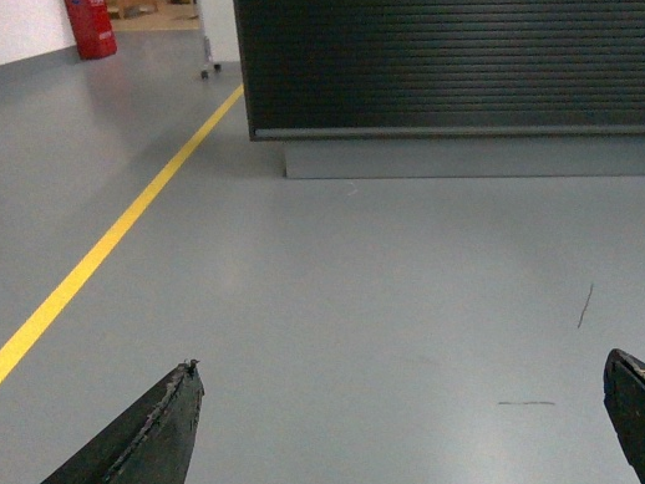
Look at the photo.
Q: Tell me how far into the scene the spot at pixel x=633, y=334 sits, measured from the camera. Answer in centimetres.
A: 91.8 cm or so.
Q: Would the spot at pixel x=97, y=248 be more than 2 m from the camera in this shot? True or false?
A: false
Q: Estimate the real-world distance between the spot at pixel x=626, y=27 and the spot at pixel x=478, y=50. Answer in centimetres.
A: Somewhere around 40.4 cm.
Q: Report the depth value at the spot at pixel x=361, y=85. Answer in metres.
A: The spot at pixel x=361, y=85 sits about 1.448 m away.
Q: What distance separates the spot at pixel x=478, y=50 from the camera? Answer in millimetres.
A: The spot at pixel x=478, y=50 sits about 1378 mm away.
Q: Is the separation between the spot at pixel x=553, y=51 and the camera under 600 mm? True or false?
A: false
